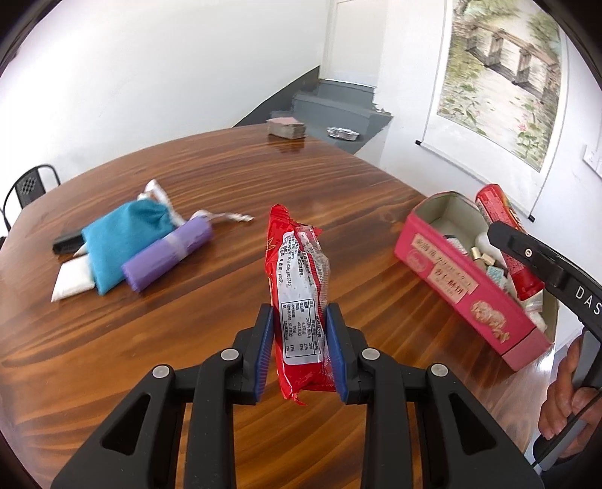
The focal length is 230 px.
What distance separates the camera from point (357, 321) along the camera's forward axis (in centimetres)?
20.6

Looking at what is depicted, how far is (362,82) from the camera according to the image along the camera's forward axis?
1370mm

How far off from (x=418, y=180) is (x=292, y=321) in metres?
1.433

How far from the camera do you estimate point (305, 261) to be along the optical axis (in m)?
0.122

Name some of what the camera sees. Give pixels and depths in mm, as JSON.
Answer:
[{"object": "wooden table", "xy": [225, 293], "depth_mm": 217}]

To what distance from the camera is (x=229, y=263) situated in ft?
0.809

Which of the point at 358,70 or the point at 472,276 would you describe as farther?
the point at 358,70

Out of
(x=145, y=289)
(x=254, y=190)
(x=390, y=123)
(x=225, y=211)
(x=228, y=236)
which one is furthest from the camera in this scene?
(x=390, y=123)

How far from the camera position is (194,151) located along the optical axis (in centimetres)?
50.1

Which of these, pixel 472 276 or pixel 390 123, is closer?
pixel 472 276

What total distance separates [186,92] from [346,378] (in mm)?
1918

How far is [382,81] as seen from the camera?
46.34 inches

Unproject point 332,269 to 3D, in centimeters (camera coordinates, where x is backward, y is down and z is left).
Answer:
(-25.2, 1.9, -3.9)

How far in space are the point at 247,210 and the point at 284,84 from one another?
6.215 feet

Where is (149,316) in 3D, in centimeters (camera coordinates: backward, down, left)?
(-18.6, 6.2, 14.2)

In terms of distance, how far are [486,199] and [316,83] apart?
2.212 meters

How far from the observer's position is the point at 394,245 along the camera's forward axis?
0.959ft

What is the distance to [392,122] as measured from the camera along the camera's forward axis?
124.6cm
